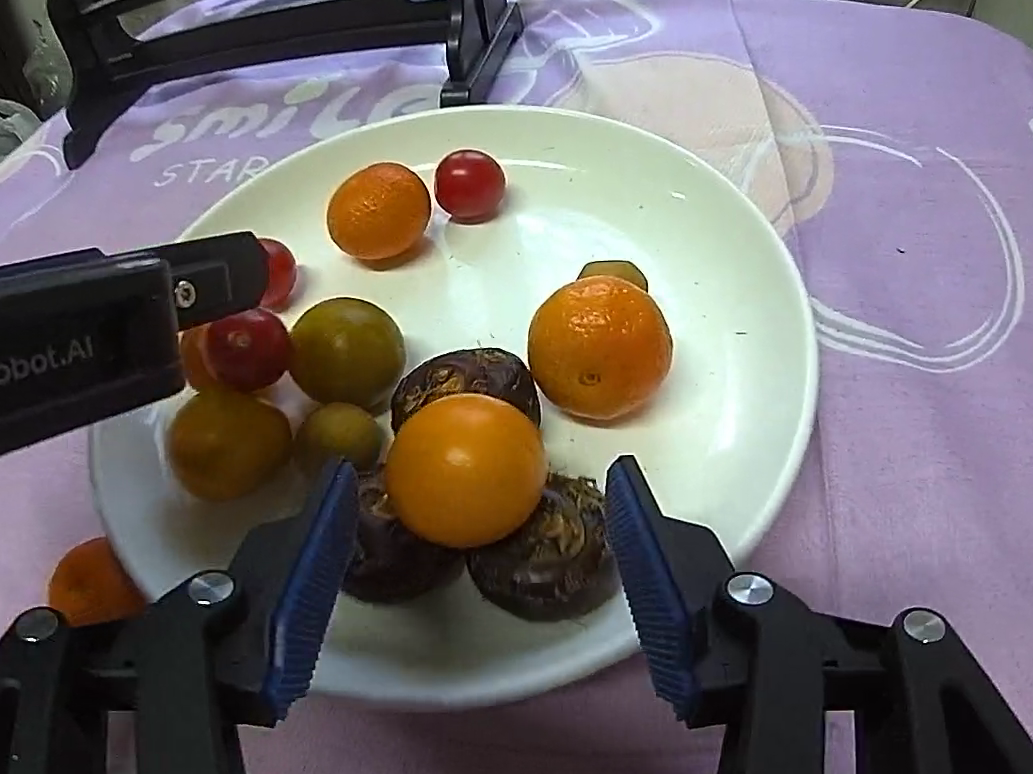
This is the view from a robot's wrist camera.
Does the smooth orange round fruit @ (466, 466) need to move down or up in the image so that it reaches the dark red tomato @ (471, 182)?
up
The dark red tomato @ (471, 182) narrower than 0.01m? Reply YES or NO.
NO
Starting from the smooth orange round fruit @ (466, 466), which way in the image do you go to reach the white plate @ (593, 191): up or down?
up
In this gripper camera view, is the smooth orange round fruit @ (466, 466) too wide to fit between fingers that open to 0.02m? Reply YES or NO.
YES
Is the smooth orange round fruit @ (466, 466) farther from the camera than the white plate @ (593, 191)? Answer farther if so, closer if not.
closer
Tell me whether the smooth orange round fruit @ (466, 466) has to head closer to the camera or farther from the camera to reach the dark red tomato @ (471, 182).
farther
